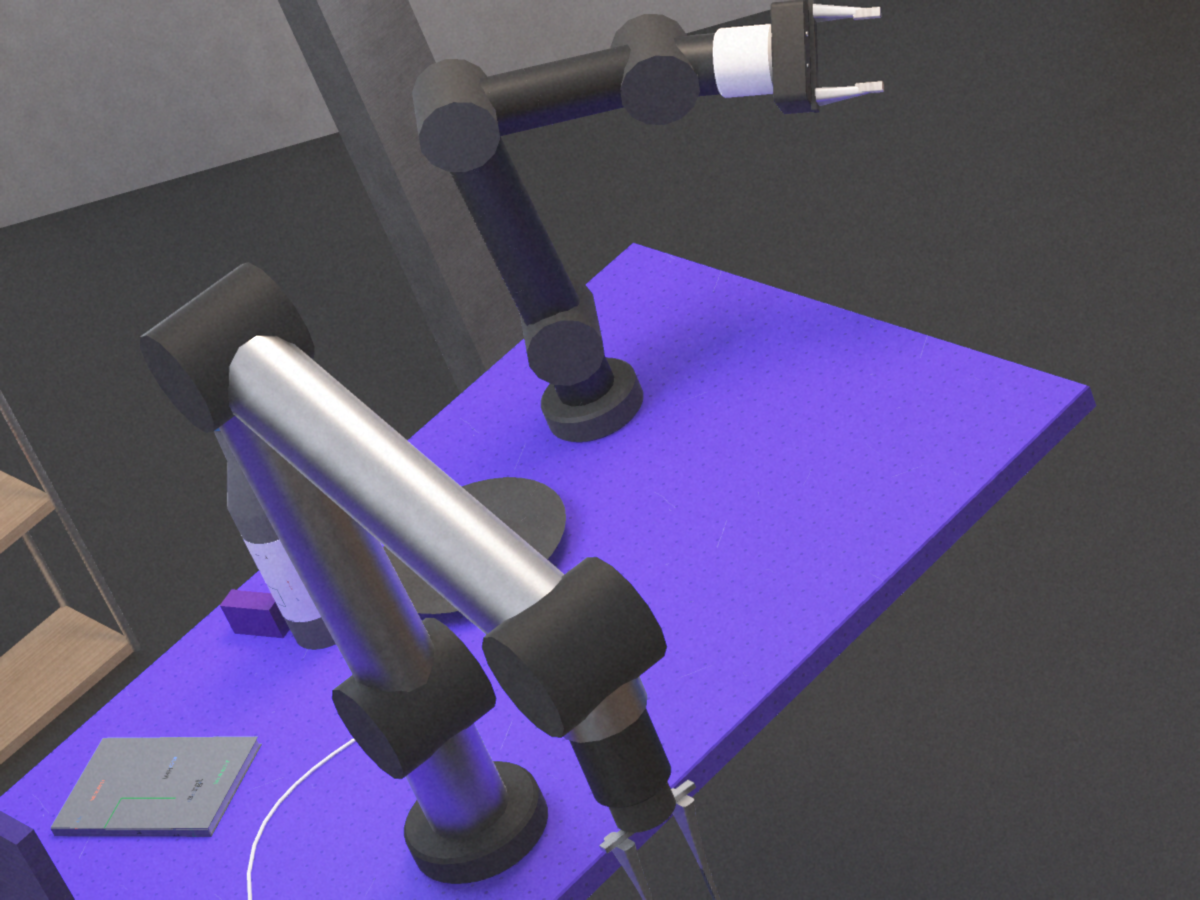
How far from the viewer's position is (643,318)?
4.551 metres

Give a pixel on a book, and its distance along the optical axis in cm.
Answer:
[156,787], 417.1 cm

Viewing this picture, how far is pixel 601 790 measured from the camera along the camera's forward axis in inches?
136.40

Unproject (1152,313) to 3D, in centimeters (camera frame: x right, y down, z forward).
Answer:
(77.0, -19.0, 568.2)

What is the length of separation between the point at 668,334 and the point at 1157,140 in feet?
5.589

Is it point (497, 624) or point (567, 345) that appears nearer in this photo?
point (497, 624)

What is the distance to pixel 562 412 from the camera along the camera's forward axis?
440.0cm

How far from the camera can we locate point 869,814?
508.0 centimetres

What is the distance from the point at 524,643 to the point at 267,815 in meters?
0.796

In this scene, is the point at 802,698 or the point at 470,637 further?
the point at 802,698

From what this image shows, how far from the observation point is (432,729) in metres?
3.806

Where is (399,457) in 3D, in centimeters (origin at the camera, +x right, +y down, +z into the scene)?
(-17.2, 0.6, 350.5)

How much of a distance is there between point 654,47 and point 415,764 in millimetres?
854

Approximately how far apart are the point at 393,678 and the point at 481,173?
662 millimetres

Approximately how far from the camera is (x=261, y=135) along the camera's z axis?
22.521ft

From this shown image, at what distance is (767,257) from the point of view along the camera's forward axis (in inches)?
240.92

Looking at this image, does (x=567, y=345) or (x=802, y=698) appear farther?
(x=802, y=698)

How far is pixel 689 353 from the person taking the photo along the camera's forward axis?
446.7 cm
